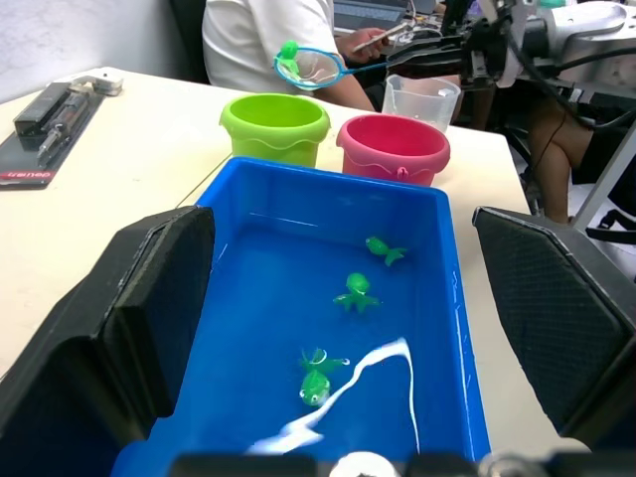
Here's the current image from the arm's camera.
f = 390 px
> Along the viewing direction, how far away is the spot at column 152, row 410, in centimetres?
6.8cm
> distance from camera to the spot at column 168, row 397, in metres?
0.069m
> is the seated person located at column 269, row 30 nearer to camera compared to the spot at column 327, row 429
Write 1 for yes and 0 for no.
0
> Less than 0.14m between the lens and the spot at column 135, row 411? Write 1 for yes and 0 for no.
1
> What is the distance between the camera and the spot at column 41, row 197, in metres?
0.417m
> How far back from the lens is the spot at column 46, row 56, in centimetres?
66.5cm
